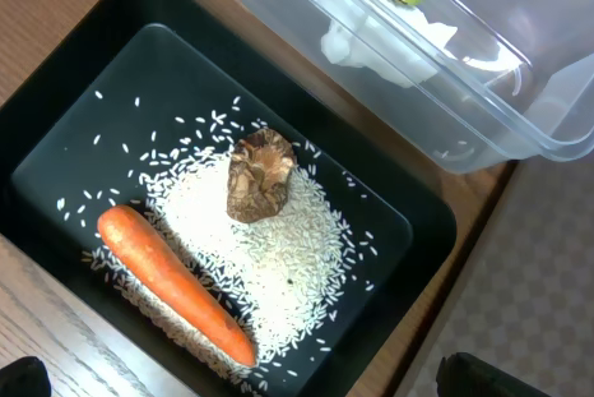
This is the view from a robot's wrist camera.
If a hook dragged the carrot horizontally until it lined up with the picture's centre, would it move right or left?
A) left B) right
B) right

If the black tray at (184, 68) were dragged vertically to the bottom of the photo, would the bottom-right quarter contain it?
A) yes B) no
B) no

Which of the image's two halves, left or right, should you print if you want the part of the black tray at (184, 68) in the print?
A) left B) right
A) left

